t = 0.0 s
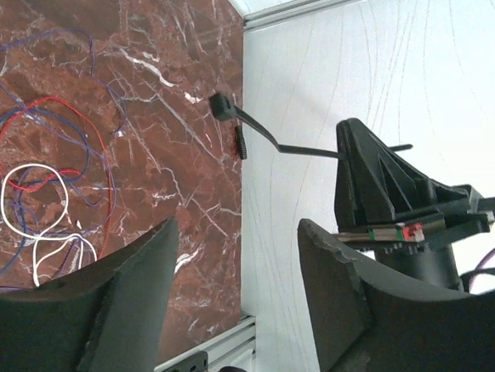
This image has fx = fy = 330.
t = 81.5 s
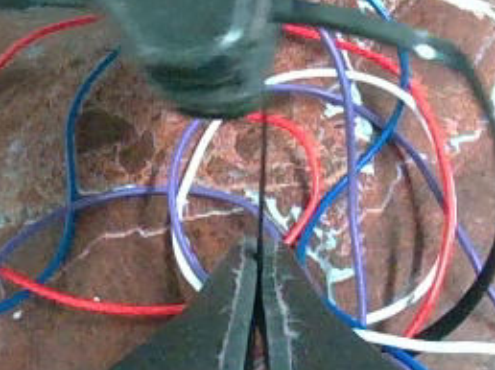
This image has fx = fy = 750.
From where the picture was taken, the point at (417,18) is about 0.212 meters away.
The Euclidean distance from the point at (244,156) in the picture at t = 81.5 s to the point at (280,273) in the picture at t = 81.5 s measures 0.068 meters.
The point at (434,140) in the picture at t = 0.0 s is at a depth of 0.638 meters.
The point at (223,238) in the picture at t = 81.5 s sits 0.177 meters from the camera.
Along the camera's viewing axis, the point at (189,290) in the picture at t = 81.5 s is 0.170 meters out.
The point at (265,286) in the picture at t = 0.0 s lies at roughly 0.753 meters from the camera.
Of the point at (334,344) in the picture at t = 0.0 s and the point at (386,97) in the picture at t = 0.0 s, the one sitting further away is the point at (386,97) in the picture at t = 0.0 s.
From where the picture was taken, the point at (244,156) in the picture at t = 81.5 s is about 0.189 meters away.
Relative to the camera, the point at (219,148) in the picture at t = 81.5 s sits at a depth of 0.190 meters.
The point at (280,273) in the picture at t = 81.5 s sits 0.125 meters from the camera.
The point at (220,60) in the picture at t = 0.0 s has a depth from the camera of 0.684 meters.
